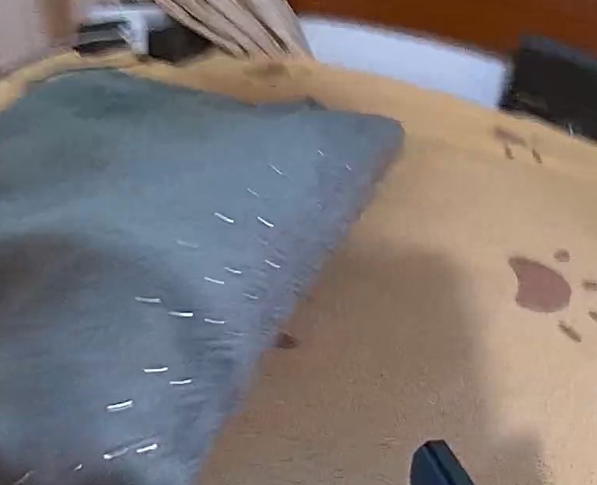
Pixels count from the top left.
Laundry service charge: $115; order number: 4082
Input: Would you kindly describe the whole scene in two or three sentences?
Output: A blue-grey cloth with small shiny white dashes lies on a tan, soft-looking surface marked with brown paw-like prints. Behind it are some striped beige fabric, a pale area, dark objects and a reddish-brown surface. The picture is somewhat blurred, and a dark tip pokes in at the bottom edge.
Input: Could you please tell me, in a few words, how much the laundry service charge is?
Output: $115
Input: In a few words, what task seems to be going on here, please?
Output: Probably folding or arranging cloth
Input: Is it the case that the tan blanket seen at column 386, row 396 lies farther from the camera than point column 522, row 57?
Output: nope
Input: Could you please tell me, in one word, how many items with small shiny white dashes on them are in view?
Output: One
